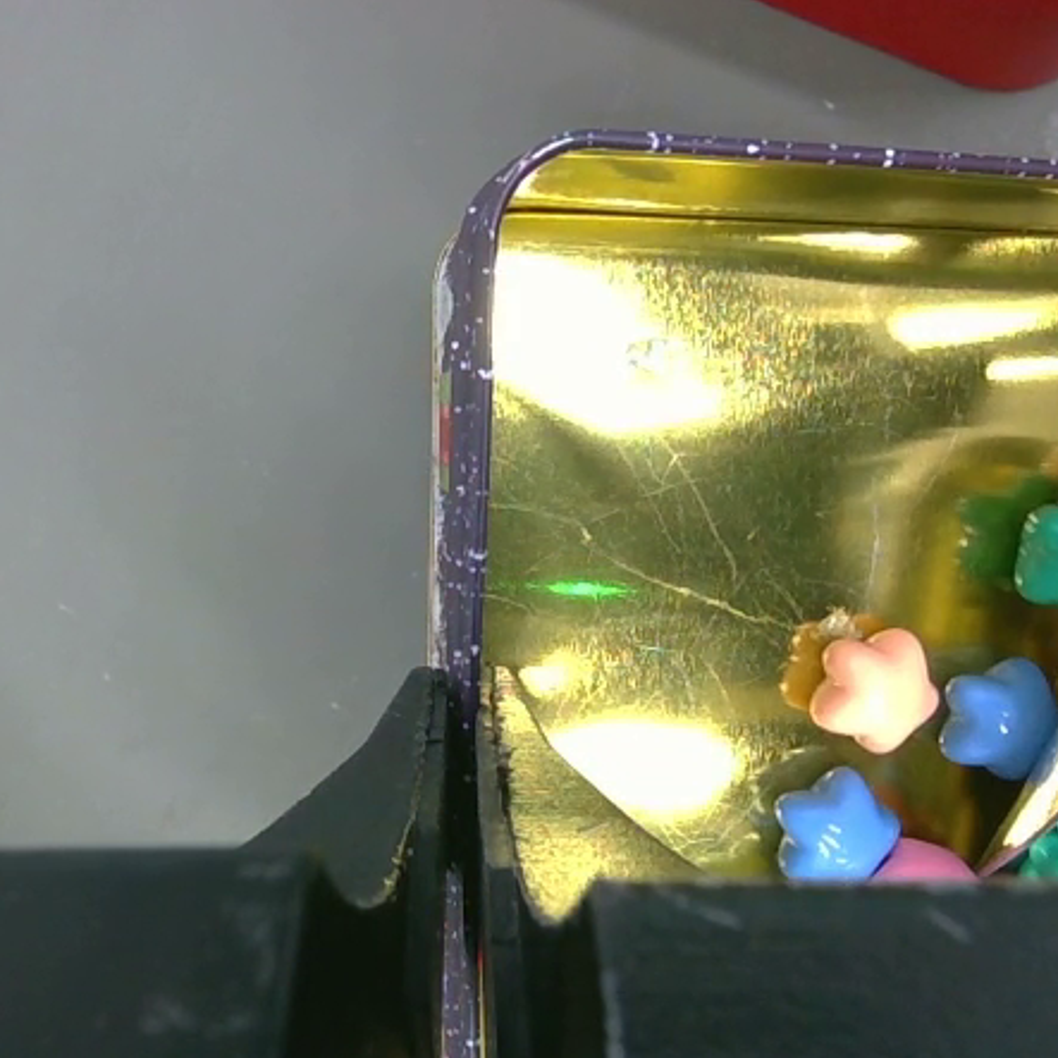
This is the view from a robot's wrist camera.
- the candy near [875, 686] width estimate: 1.0 in
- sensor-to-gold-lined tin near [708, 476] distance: 7.5 in
